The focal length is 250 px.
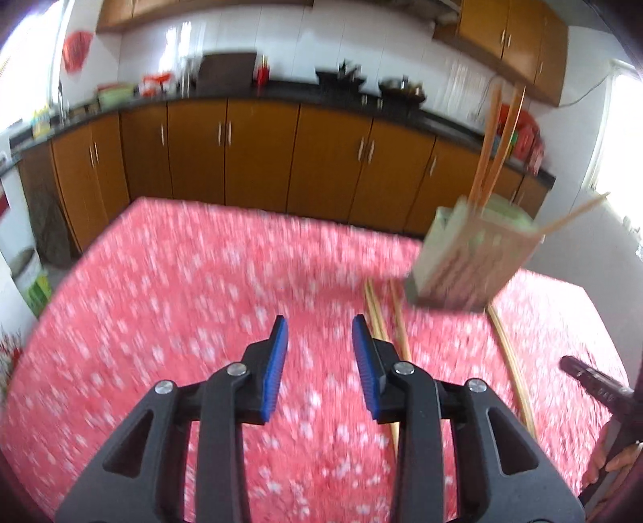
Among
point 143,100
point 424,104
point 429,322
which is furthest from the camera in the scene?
point 424,104

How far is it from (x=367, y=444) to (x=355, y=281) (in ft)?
0.63

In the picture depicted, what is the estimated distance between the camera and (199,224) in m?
0.33

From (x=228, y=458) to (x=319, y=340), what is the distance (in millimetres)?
194

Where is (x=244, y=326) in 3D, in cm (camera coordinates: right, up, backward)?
(-7.5, -6.2, -22.7)

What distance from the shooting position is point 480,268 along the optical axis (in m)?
0.24

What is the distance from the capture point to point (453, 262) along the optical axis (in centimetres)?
23.9

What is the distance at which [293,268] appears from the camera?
0.30 m

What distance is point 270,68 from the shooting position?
1.32m

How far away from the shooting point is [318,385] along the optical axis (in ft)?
0.64

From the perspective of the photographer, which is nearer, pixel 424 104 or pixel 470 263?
pixel 470 263

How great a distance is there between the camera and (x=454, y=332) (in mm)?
265

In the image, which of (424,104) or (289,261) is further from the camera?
(424,104)

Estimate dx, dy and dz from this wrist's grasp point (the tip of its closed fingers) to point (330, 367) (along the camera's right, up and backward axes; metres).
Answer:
(0.009, -0.061, -0.081)

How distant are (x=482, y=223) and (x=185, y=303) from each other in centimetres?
31.0

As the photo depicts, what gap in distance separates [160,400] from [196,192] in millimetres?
1570

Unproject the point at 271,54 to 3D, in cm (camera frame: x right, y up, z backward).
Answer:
(-34.4, 146.3, -125.1)

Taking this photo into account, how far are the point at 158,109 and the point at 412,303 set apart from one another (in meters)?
1.56

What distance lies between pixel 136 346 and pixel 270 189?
131.2 centimetres

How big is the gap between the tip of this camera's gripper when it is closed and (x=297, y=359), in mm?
99

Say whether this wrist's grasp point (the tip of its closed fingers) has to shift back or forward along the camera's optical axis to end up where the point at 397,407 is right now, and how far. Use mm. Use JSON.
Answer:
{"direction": "back", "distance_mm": 67}

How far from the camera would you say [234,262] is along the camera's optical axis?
290 mm

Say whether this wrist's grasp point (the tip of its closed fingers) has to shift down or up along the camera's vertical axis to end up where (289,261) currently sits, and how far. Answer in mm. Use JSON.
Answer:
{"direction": "up", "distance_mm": 37}

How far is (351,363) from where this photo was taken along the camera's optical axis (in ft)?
0.72

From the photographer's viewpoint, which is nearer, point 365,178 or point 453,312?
point 453,312

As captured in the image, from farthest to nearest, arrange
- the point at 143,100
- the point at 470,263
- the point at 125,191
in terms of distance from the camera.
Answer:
the point at 125,191 → the point at 143,100 → the point at 470,263

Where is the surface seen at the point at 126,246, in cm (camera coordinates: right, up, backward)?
(-27.3, 2.4, -26.8)
